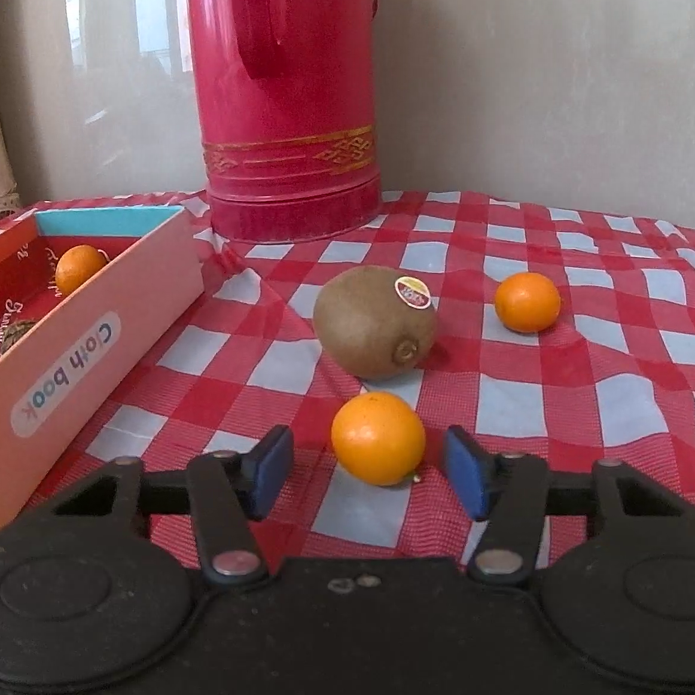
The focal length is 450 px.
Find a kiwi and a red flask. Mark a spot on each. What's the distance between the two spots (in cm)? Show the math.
Kiwi: pixel (375, 316), depth ≈ 18.9 cm
Red flask: pixel (282, 0), depth ≈ 22.7 cm
Gap across the image ≈ 21.6 cm
Depth gap = 22.7 − 18.9 = 3.8 cm
Total distance = √(gap across the image² + depth gap²) = √(21.6² + 3.8²) = 21.9 cm
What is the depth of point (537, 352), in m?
0.220
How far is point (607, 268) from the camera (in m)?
0.284
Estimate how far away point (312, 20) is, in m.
0.247
